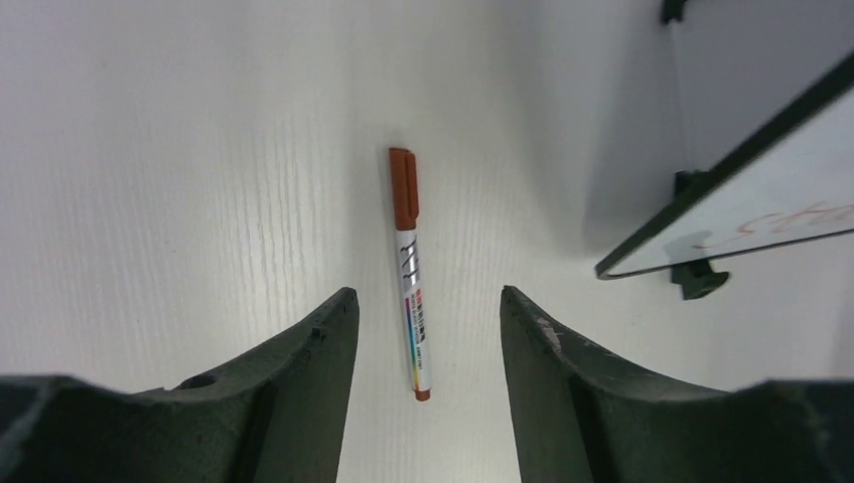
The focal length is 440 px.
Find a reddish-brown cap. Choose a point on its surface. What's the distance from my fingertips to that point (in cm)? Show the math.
Where the fingertips would meet: pixel (428, 297), depth ~ 14.9 cm
Reddish-brown cap: pixel (401, 158), depth ~ 21.5 cm
Ahead = object depth - fingertip depth = 21.5 - 14.9 = 6.6 cm
Right of the fingertips ~ -1.4 cm
Down from the fingertips ~ -6.0 cm
Total distance = sqrt(ahead**2 + right**2 + down**2) = sqrt(6.6**2 + (-1.4)**2 + (-6.0)**2) = 9.0 cm
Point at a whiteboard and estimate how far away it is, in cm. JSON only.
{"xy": [769, 200], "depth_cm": 15.8}
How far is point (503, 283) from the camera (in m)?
0.247
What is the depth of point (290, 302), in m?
0.230
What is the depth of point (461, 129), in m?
0.225
